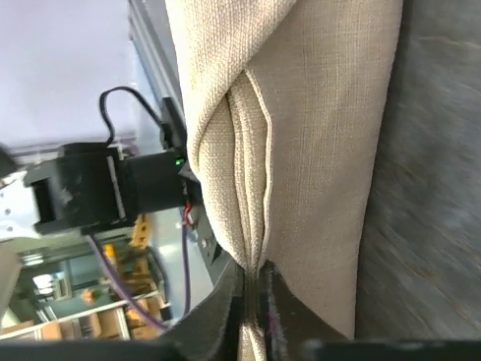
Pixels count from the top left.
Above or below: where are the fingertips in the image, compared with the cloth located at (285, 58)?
below
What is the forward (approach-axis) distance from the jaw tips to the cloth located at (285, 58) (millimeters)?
40
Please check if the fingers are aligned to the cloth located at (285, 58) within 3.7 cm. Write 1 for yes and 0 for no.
0
